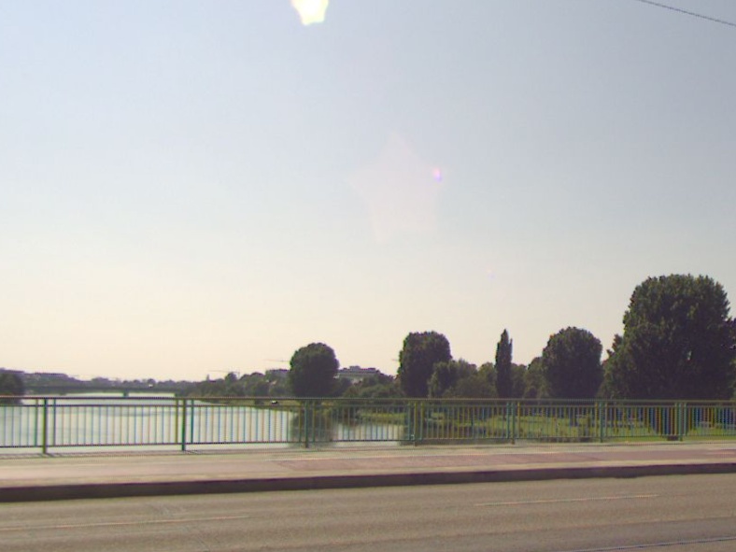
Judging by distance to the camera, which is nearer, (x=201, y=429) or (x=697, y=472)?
(x=697, y=472)

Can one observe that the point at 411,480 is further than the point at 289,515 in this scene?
Yes

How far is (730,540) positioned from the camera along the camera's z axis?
758 centimetres

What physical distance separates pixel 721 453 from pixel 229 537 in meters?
12.1

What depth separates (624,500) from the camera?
11.4 m

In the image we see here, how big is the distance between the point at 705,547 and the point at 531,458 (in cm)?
909

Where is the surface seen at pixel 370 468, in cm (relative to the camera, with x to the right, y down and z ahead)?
(4, 306, 1527)

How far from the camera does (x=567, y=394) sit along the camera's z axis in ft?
73.1

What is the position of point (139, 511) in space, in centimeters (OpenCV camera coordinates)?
(-264, 269, 1136)

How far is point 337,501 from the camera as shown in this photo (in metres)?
12.0

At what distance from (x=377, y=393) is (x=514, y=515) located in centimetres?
1062

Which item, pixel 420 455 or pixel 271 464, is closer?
pixel 271 464

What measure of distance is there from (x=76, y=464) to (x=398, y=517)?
23.9ft

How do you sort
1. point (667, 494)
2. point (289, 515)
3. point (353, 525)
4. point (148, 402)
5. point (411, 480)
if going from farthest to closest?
1. point (148, 402)
2. point (411, 480)
3. point (667, 494)
4. point (289, 515)
5. point (353, 525)

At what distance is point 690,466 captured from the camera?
671 inches

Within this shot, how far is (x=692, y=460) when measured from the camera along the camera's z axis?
56.3ft

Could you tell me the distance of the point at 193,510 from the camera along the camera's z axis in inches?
450

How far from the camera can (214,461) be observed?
16304 millimetres

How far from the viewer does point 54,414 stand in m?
18.9

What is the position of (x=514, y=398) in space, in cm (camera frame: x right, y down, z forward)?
(350, 281, 2183)

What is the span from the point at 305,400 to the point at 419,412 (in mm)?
2618

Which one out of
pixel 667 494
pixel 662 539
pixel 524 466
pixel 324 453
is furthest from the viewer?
pixel 324 453

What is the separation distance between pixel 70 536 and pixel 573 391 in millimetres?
15102
